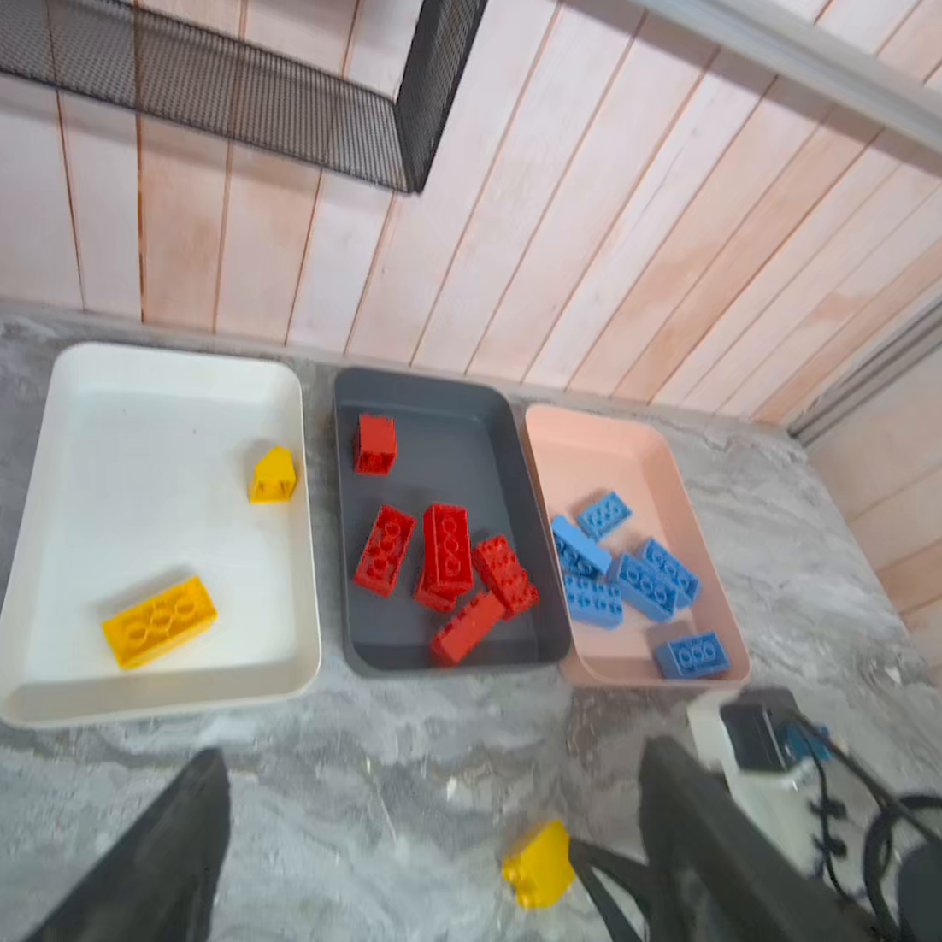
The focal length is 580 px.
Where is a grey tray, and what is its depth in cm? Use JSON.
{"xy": [460, 448], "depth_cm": 59.0}
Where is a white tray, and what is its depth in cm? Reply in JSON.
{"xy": [157, 423], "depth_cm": 48.3}
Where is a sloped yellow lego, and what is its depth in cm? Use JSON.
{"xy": [277, 473], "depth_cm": 46.2}
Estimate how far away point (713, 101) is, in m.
0.499
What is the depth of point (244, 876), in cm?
34.2
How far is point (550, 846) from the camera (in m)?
0.381
